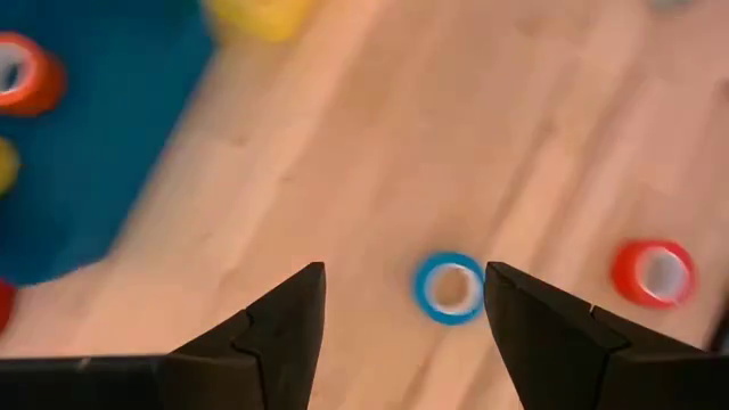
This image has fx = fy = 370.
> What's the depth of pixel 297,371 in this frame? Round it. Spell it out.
Eight centimetres
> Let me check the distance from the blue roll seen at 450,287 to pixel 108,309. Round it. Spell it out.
Thirty centimetres
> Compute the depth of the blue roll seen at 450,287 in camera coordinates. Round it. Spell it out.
Thirty-three centimetres
